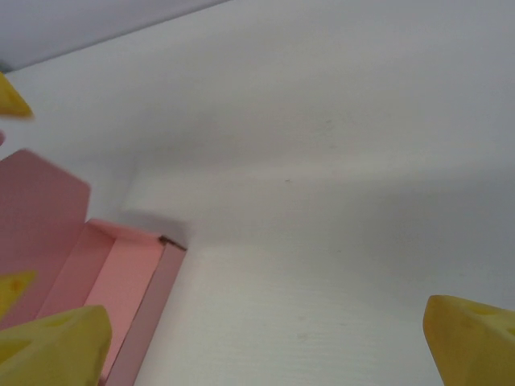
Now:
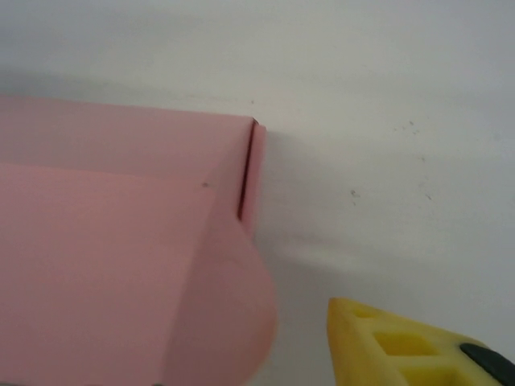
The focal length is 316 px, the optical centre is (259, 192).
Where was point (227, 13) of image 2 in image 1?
[207, 72]
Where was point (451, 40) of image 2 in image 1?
[360, 36]
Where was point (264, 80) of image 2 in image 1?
[232, 116]
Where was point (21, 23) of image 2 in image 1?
[102, 123]
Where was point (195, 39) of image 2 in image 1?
[191, 100]
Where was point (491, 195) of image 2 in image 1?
[372, 156]
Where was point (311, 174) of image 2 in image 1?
[260, 173]
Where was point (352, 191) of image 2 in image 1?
[284, 177]
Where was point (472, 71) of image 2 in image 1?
[373, 59]
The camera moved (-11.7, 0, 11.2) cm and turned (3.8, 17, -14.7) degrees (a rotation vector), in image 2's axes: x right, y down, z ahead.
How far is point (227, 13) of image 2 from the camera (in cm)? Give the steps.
Same point in image 1: (207, 72)
Lens distortion: small
Without the rotation = (207, 72) rotated by (-3.8, -17, 14.7) degrees = (139, 64)
Parallax in x = 139 − 227 = -88 px
Pixels from centre = 139 − 259 = -120 px
Depth = (focal length × move right − pixels from centre × move ahead) ÷ parallax = (316 × (-11.7) − (-120) × 11.2) ÷ (-88) = (-3697.2 − (-1344)) ÷ (-88) = -2353.2 ÷ (-88) = 26.7 cm
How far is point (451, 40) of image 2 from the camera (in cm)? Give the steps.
Same point in image 1: (360, 36)
Lens distortion: small
Without the rotation = (360, 36) rotated by (-3.8, -17, 14.7) degrees = (293, 86)
Parallax in x = 293 − 451 = -158 px
Pixels from centre = 293 − 259 = 34 px
Depth = (focal length × move right − pixels from centre × move ahead) ÷ parallax = (316 × (-11.7) − 34 × 11.2) ÷ (-158) = (-3697.2 − 380.8) ÷ (-158) = -4078 ÷ (-158) = 25.8 cm
